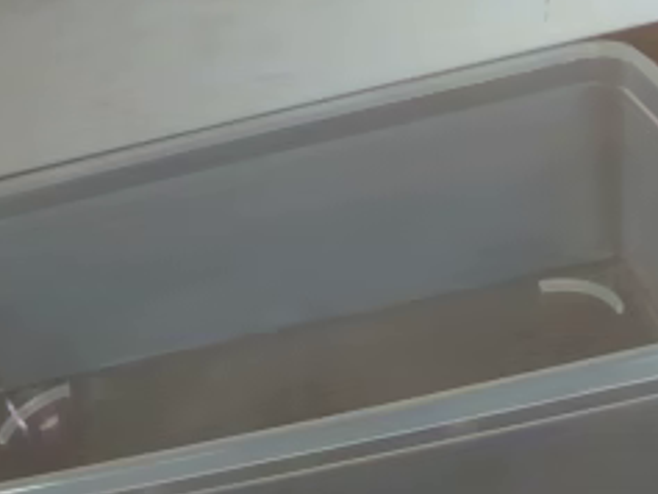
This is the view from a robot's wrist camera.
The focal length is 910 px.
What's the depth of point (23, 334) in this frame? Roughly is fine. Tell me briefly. Point (23, 334) sits about 41cm away.
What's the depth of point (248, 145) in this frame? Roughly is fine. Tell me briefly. Point (248, 145) sits about 36cm away.
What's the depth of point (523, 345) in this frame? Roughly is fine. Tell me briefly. Point (523, 345) sits about 37cm away.
